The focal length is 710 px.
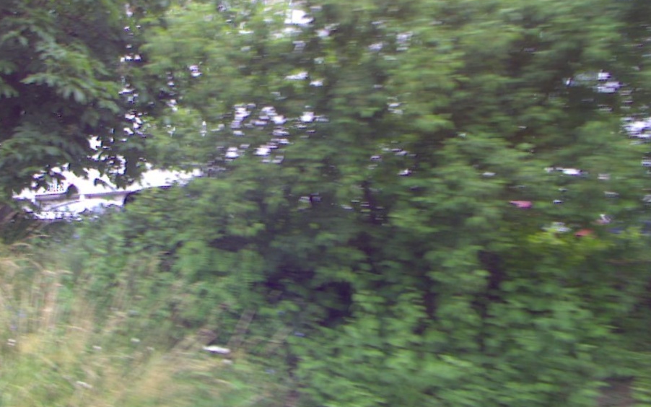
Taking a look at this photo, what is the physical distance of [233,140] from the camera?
21.1ft

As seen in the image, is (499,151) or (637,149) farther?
(499,151)

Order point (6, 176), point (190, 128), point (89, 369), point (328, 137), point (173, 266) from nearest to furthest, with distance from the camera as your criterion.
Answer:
point (89, 369) → point (328, 137) → point (173, 266) → point (190, 128) → point (6, 176)

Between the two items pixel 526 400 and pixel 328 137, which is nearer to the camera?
pixel 526 400

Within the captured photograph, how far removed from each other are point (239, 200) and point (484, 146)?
185 cm

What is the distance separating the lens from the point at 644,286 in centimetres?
562

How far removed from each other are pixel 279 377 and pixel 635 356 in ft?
8.66

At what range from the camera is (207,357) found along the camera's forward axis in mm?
5362

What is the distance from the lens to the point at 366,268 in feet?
20.3

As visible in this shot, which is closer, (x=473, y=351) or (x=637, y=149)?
(x=637, y=149)

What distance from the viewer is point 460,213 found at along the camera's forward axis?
569cm

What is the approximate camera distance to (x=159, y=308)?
6.23m

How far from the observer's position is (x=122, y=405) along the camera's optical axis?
486 cm

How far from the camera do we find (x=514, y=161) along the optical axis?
5197 millimetres

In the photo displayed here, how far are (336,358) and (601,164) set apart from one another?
2.36 meters

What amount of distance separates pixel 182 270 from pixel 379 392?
2149 millimetres

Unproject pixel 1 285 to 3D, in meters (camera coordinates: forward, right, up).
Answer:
(7.34, -3.55, -0.83)

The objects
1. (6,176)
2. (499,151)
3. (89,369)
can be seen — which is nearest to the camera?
(89,369)

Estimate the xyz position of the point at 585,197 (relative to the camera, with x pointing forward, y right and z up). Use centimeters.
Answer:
(527, 170, 1)

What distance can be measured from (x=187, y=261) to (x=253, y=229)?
2.14 feet

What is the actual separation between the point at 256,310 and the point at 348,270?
38.9 inches

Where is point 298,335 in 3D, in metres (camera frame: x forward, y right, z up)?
(6.01, -0.22, -1.07)

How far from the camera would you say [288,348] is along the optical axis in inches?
237
